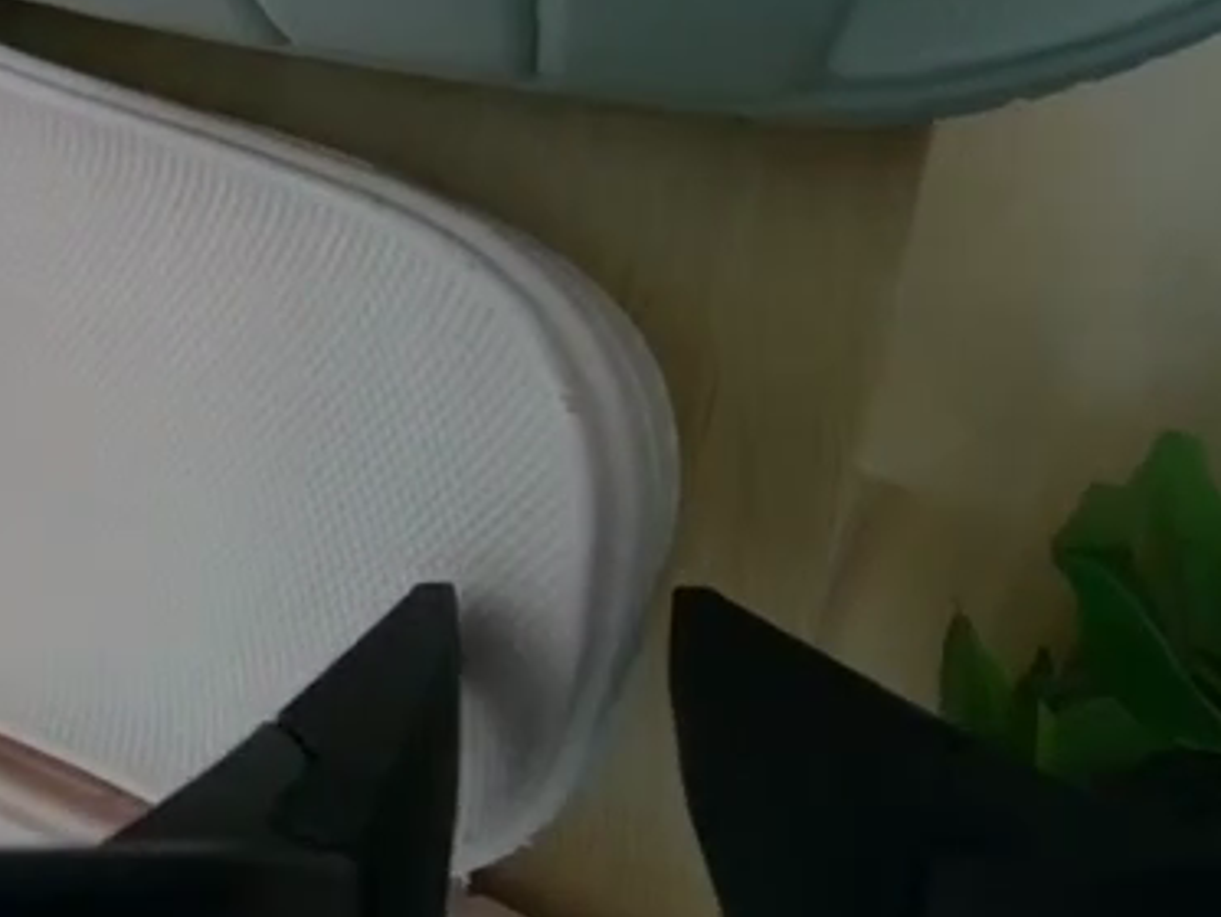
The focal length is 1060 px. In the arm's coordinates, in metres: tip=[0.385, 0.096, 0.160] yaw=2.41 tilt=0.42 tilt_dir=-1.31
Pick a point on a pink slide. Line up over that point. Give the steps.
Pink slide: pixel (70, 384)
Spot straight below the gripper: (568, 646)
Offset right in the image: about -0.067 m
Offset up in the image: about 0.026 m
Image right, in the arm's axes = (cos(yaw), sin(yaw)) = (cos(2.41), sin(2.41)) = (-0.744, 0.668)
Image up, in the arm's axes = (-sin(yaw), cos(yaw)) = (-0.668, -0.744)
Move = offset right * image right + offset up * image up = -0.067 * (-0.744, 0.668) + 0.026 * (-0.668, -0.744) = (0.032, -0.064) m
Target = tip + move = (0.385, 0.096) + (0.032, -0.064) = (0.417, 0.032) m
Length of the move = sqrt(0.032^2 + (-0.064)^2) = 0.072 m
Lined up before moving (within 0.02 m)? 0.072 >= 0.02, so no
